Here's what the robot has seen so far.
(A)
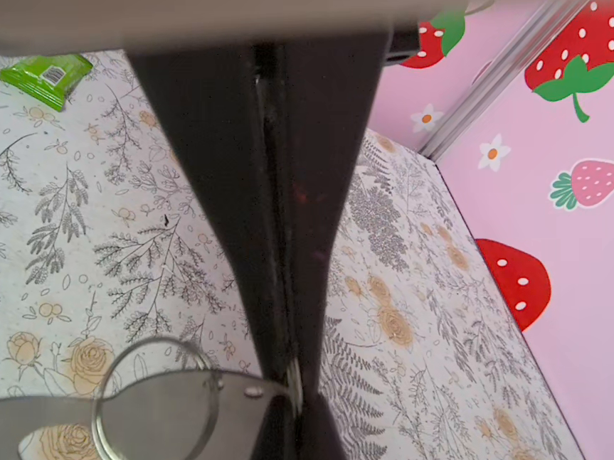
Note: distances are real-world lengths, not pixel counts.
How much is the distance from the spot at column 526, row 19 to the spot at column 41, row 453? I get 84.5 cm.
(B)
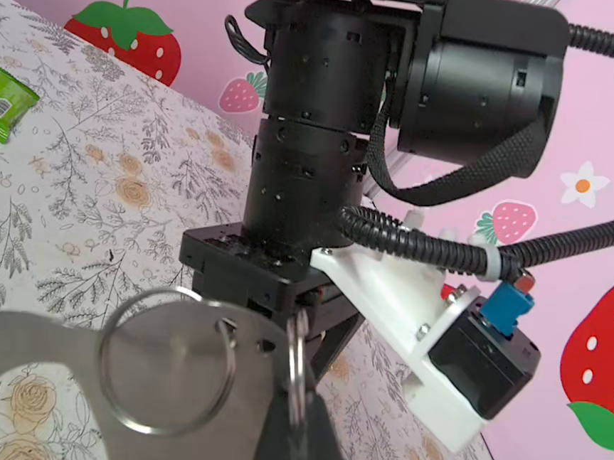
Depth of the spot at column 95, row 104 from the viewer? Somewhere near 53.2 cm.
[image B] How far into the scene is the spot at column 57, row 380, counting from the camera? Somewhere near 32.6 cm.
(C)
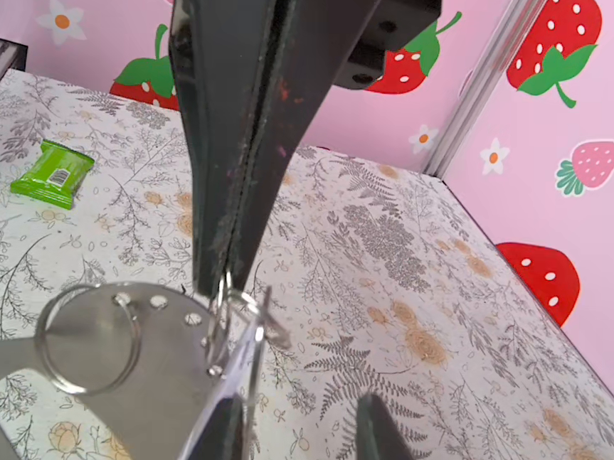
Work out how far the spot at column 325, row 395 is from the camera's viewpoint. I'd estimate 41.8 cm.
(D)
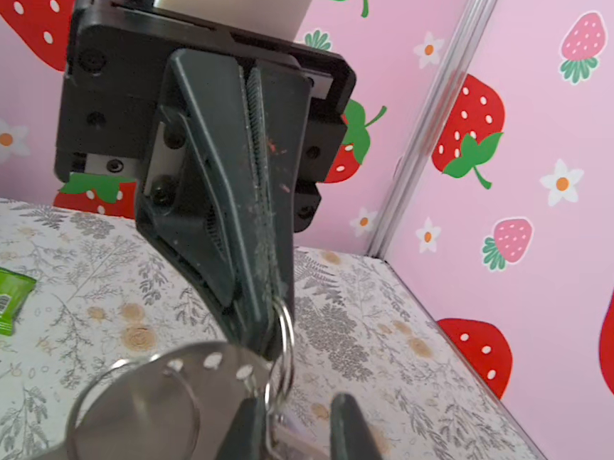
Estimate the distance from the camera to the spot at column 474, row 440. Estimated at 61.4 cm.
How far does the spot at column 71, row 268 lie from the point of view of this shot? The spot at column 71, row 268 sits about 58.8 cm away.
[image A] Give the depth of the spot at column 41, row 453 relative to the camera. Approximately 26.7 cm.
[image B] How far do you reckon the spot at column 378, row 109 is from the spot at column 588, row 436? My estimate is 54.4 cm.
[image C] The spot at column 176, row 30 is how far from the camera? It's about 13.3 cm away.
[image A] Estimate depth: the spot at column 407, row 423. Around 43.7 cm.
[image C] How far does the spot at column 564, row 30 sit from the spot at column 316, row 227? It comes to 50.7 cm.
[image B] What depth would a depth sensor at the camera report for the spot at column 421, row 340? The depth is 19.8 cm.
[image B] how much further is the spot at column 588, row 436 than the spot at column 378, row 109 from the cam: It's 37.7 cm deeper.
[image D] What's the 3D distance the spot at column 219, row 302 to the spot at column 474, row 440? Just about 56.9 cm.
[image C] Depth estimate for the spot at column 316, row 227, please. It's roughly 60.5 cm from the lens.
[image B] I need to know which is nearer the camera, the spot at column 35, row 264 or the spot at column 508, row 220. Pretty sure it's the spot at column 35, row 264.
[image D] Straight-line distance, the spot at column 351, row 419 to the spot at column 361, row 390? Looks like 54.2 cm.
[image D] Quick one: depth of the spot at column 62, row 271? Roughly 57.6 cm.
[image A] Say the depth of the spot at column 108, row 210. I'd say 38.0 cm.
